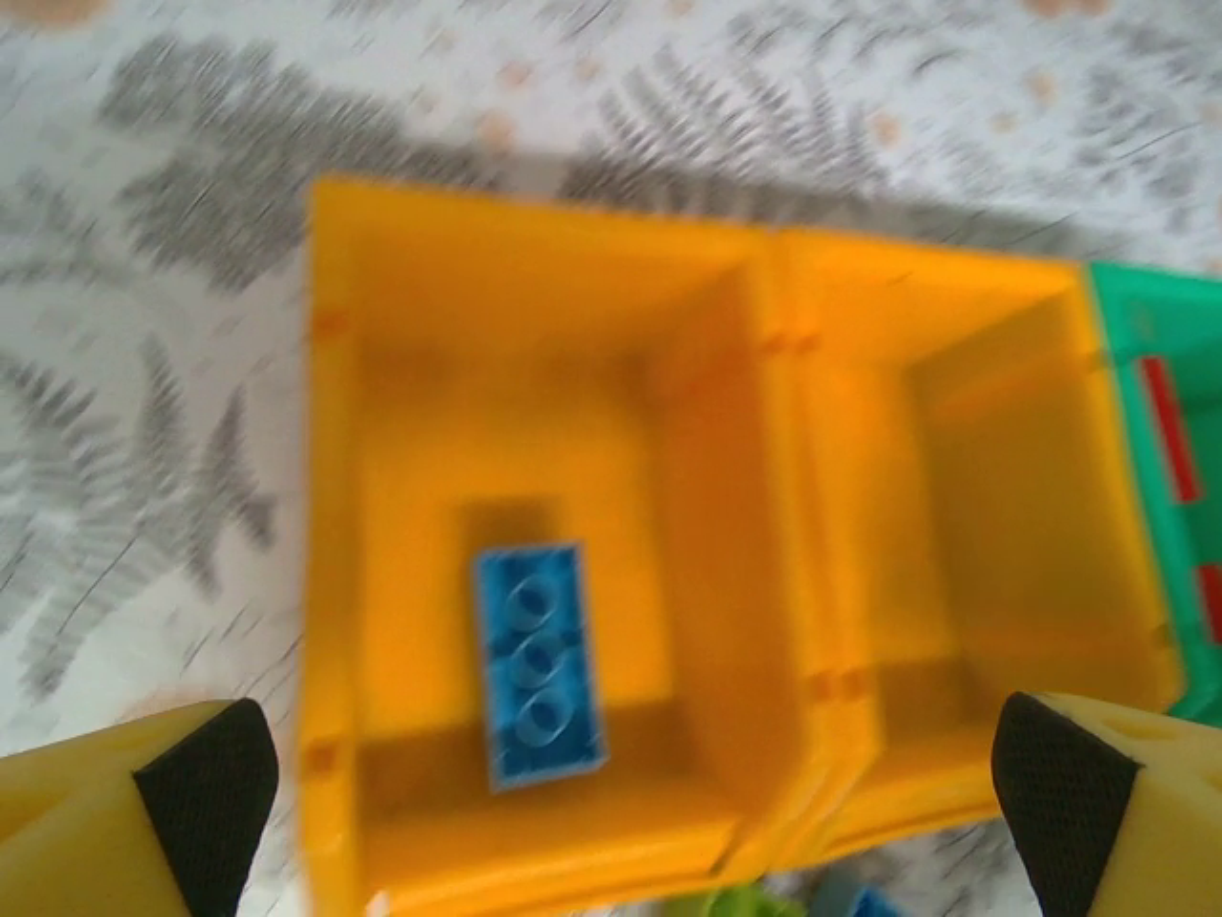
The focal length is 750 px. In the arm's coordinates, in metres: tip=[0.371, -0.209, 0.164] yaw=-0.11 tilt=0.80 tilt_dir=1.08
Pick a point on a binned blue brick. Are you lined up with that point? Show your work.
Binned blue brick: at (537, 663)
Spot straight below the gripper: (459, 698)
Gap right in the image ≈ 0.019 m
Gap up in the image ≈ 0.009 m
Image right, in the arm's axes = (cos(yaw), sin(yaw)) = (cos(-0.11), sin(-0.11)) = (0.994, -0.110)
Image up, in the arm's axes = (-sin(yaw), cos(yaw)) = (0.110, 0.994)
Move = gap right × image right + gap up × image up = 0.019 × (0.994, -0.110) + 0.009 × (0.110, 0.994) = (0.020, 0.007) m
Target = tip + move = (0.371, -0.209) + (0.020, 0.007) = (0.391, -0.202) m
Length of the move = √(0.020² + 0.007²) = 0.021 m
Lined up (within 0.02 m)? 0.021 ≥ 0.02, so no
